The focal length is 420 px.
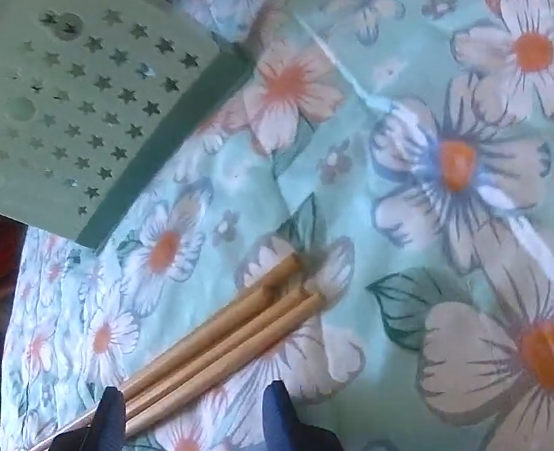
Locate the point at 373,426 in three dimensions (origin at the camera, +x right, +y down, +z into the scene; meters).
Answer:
(0.030, 0.055, 0.107)

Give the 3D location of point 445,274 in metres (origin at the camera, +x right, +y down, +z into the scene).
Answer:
(0.049, 0.012, 0.114)

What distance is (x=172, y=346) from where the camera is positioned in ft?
0.553

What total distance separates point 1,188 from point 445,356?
26.7 cm

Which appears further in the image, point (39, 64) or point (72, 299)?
point (72, 299)

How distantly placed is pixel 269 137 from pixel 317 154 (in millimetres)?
30

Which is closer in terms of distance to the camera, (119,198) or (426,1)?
(426,1)

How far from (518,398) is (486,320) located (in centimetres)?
2.3

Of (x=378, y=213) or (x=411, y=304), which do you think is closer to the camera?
(x=411, y=304)

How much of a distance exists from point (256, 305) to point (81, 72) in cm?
15.7

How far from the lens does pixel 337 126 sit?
16.5 centimetres

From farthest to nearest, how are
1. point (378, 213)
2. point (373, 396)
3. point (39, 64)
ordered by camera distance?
point (39, 64) → point (378, 213) → point (373, 396)

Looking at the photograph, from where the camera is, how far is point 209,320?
161 mm

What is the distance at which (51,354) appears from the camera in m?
0.276

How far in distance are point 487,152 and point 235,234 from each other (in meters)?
0.106

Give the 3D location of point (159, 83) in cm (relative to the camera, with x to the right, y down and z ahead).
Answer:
(-6.1, -8.1, 21.8)

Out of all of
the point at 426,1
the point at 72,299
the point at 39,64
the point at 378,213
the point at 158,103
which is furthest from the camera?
the point at 72,299

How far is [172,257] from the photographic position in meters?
0.199

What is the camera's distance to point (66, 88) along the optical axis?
0.203 metres

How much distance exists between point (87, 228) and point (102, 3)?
0.528 feet

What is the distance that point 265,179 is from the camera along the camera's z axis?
7.02 inches

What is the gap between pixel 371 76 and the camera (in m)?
0.164

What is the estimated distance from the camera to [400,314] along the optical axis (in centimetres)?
11.7
